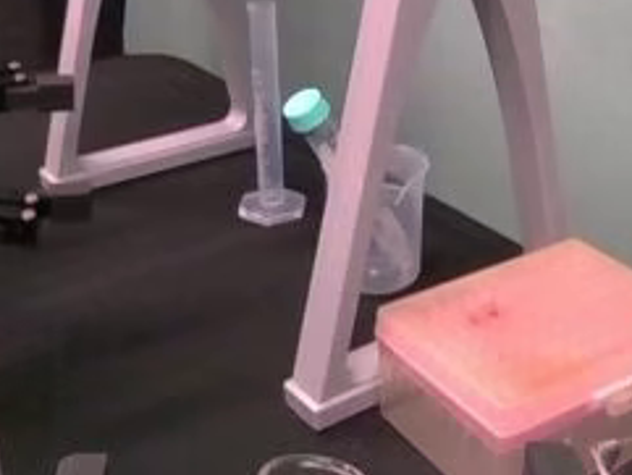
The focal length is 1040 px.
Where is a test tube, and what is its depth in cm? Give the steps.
Position in the image: (274, 206)
Endpoints: (271, 1), (271, 224)
Size in pixels = 224 - 1 = 223 px
Physical size ≈ 13.6 cm
Depth = focal length * physical size / size in pixels = 1040 * 13.6 / 223 = 63.4 cm
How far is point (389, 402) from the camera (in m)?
0.446
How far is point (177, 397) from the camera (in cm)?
47.4
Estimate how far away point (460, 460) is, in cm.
40.7
